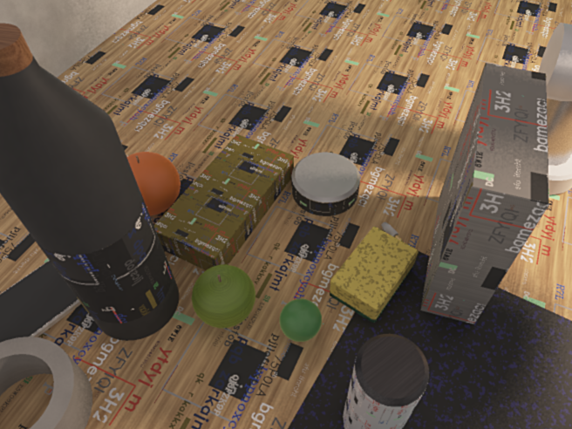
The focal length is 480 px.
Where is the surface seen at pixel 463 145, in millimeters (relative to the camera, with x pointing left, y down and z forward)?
(-179, -70, 474)

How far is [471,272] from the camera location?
1.417 feet

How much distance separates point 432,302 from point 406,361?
16.5cm

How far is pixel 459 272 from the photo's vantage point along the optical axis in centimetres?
43.8

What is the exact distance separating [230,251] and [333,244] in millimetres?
120

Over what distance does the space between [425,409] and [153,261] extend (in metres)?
0.288

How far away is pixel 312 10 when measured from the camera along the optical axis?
2.962ft

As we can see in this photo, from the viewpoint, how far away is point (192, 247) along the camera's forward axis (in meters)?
0.524

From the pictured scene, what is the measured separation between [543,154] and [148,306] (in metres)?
0.375

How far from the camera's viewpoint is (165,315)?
499 mm

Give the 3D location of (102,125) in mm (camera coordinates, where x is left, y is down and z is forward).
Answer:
(126, -61, 340)

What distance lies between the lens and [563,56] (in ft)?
1.594

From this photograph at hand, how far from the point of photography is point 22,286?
0.534 meters

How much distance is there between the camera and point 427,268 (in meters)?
0.539

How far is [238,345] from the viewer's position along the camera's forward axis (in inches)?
19.38

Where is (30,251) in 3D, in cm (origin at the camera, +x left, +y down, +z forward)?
(29.2, 4.3, 57.3)
